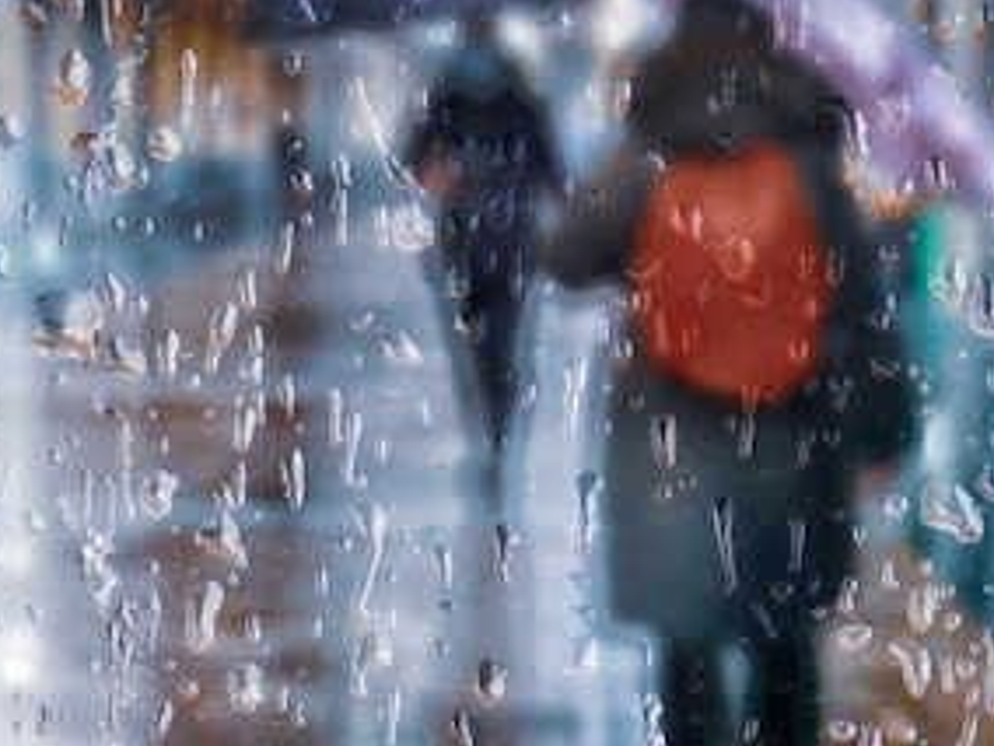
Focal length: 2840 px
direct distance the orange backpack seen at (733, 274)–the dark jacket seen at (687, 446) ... 31cm.
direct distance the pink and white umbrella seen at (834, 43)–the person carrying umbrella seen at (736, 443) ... 72cm.
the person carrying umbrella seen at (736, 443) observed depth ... 497cm.
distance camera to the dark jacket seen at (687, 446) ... 499cm.
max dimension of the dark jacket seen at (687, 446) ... 108cm.
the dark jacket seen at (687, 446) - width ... 49cm.
